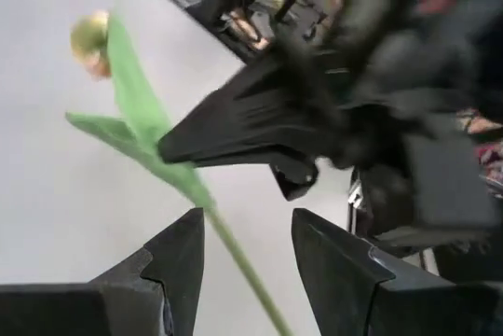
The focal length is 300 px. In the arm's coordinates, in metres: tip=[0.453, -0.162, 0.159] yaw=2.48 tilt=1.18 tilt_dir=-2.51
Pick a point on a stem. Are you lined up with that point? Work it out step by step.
Stem: pixel (240, 266)
Where the gripper would land, going straight down: (110, 329)
Error right in the image ≈ 0.108 m
Error up in the image ≈ 0.070 m
Image right, in the arm's axes = (cos(yaw), sin(yaw)) = (cos(2.48), sin(2.48)) = (-0.789, 0.614)
Image up, in the arm's axes = (-sin(yaw), cos(yaw)) = (-0.614, -0.789)
Move = error right * image right + error up * image up = 0.108 * (-0.789, 0.614) + 0.070 * (-0.614, -0.789) = (-0.128, 0.011) m
Target = tip + move = (0.453, -0.162) + (-0.128, 0.011) = (0.325, -0.151) m
Length of the move = sqrt((-0.128)^2 + 0.011^2) = 0.128 m
Lined up (within 0.02 m)? 0.128 >= 0.02, so no
